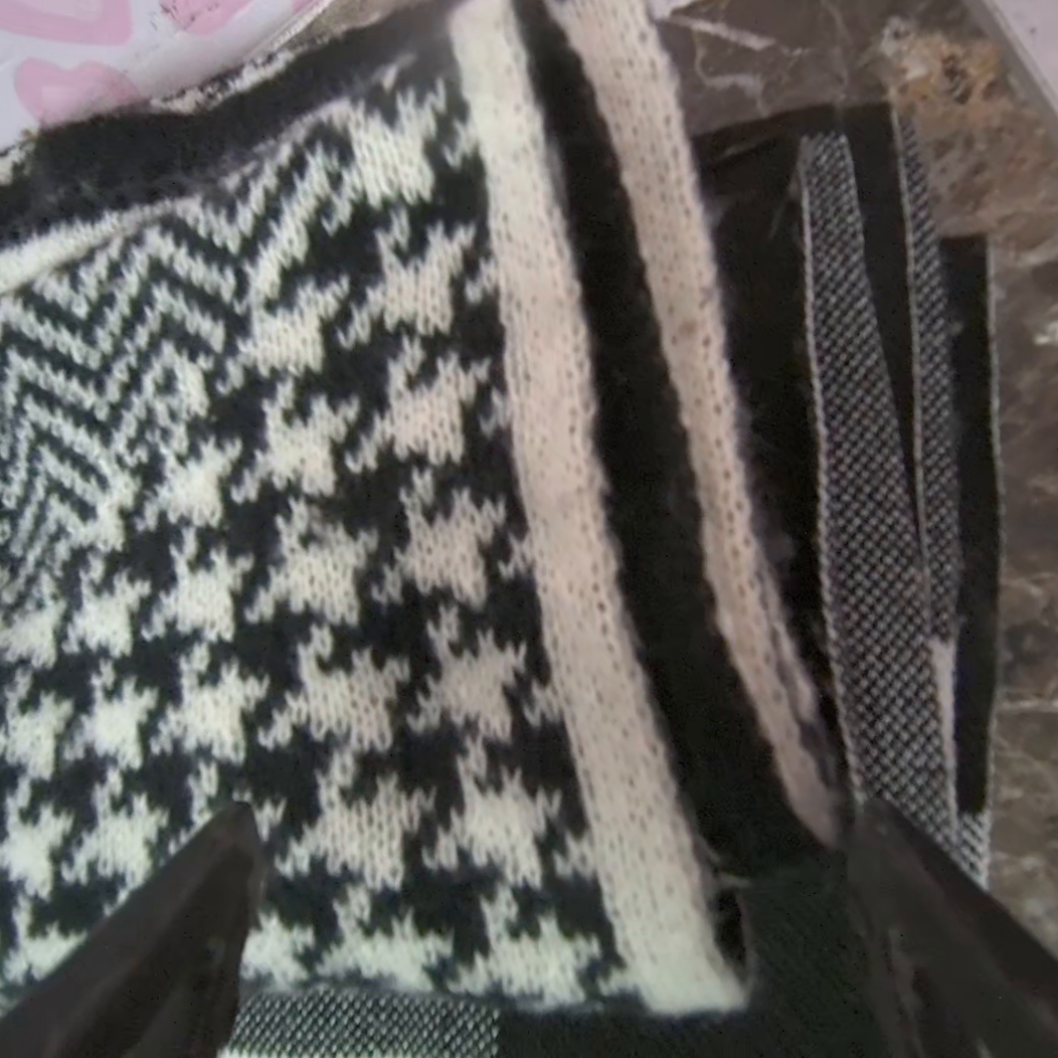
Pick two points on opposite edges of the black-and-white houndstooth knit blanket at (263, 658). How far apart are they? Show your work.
Actual size ≈ 17.8 cm
Edges: (134, 113), (341, 984)
Size in pixels = √((341 - 134)² + (984 - 113)²) = 895 px
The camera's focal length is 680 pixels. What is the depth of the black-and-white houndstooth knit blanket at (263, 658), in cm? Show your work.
Depth = focal length × actual size / size in pixels = 680 × 17.8 / 895 = 13.5 cm
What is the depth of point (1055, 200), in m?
0.14
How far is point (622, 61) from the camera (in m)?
0.11
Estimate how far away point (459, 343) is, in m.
0.11
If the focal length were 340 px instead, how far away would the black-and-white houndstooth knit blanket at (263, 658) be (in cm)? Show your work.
Depth = focal length × actual size / size in pixels = 340 × 17.8 / 895 = 6.8 cm
